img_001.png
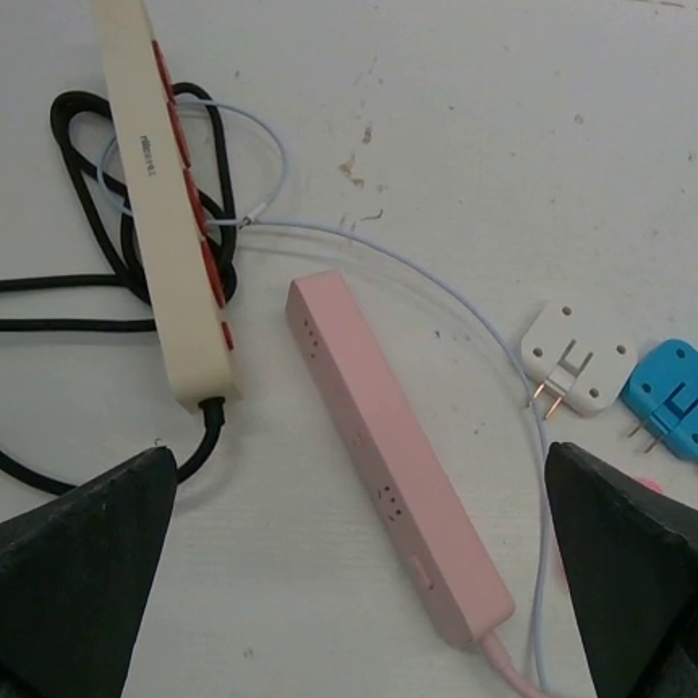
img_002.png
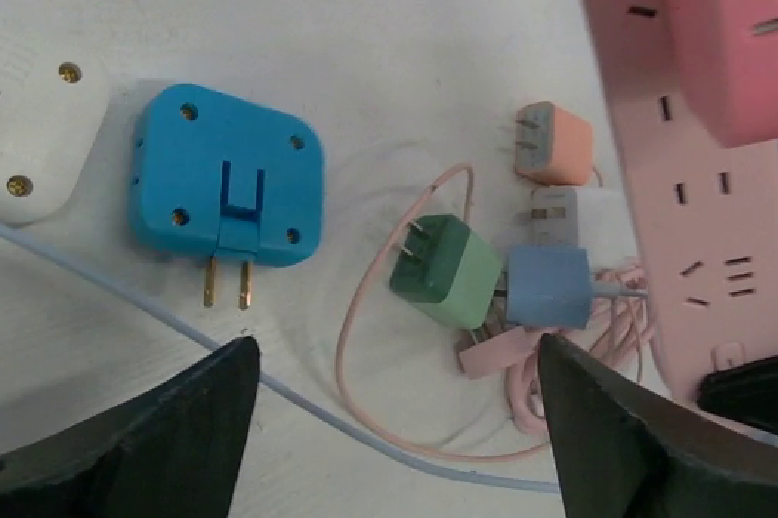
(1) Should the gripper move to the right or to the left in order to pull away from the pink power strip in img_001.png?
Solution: Left
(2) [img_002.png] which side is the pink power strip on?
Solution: Right
